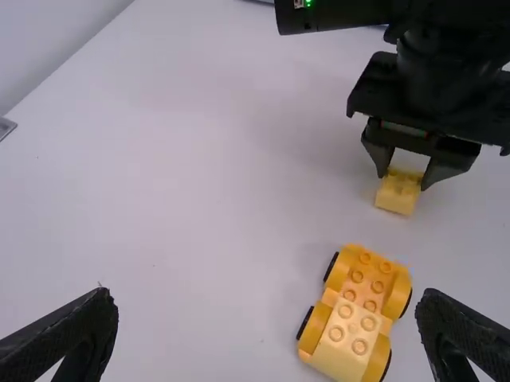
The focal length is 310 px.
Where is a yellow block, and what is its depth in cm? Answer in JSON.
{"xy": [397, 197], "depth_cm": 26.8}
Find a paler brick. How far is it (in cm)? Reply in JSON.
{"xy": [343, 340], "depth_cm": 19.8}
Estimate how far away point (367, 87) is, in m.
0.212
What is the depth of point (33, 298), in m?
0.263
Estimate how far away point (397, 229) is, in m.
0.274
